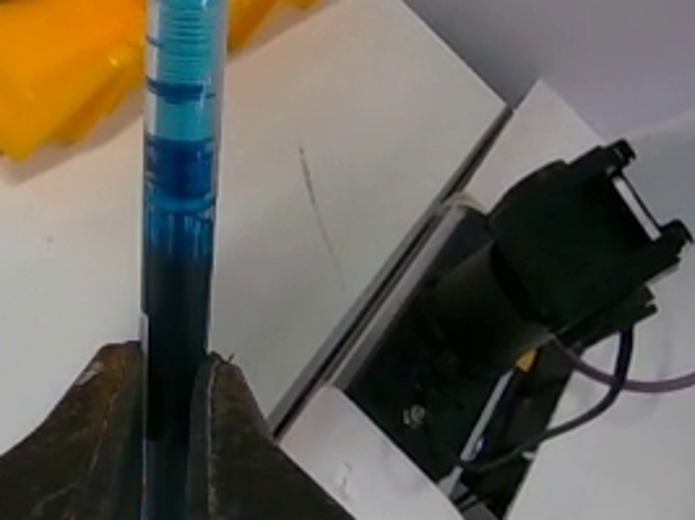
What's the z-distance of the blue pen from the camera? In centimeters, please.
12.4
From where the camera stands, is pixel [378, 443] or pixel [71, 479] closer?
pixel [71, 479]
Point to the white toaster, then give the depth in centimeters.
No white toaster visible.
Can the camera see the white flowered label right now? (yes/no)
No.
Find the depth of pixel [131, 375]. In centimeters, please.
12.7
